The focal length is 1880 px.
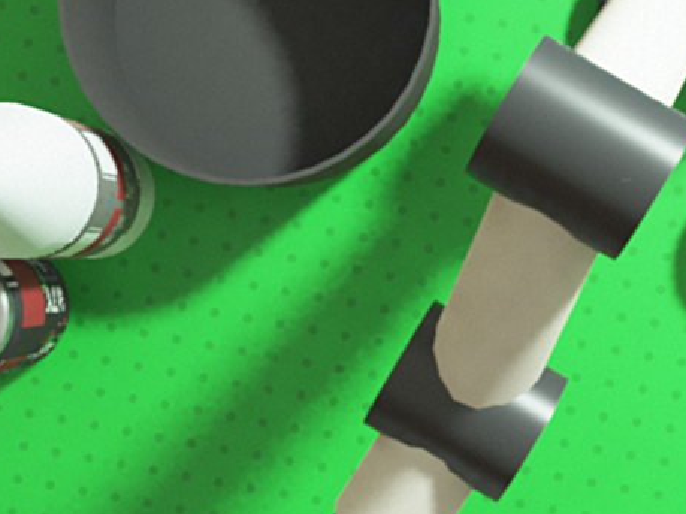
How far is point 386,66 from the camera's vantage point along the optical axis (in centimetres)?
109.3

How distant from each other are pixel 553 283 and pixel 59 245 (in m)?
0.333

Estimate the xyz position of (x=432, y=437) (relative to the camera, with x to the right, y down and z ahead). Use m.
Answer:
(0.036, 0.072, 0.754)

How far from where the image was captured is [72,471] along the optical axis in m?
1.114

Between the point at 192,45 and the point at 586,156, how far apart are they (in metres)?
0.485

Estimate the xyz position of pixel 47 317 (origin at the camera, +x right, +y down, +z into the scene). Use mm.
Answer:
(-164, 34, 1057)

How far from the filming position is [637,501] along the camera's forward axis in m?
1.083

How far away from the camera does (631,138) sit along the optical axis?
660mm

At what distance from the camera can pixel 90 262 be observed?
1.113 metres

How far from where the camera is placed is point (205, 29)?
43.42 inches

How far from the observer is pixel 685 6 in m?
0.802

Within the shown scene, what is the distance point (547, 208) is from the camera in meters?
0.675

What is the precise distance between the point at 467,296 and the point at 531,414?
59mm

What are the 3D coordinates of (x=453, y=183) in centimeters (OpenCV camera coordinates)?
(6.4, -4.3, 109.3)

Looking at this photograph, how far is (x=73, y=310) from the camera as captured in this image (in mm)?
1114
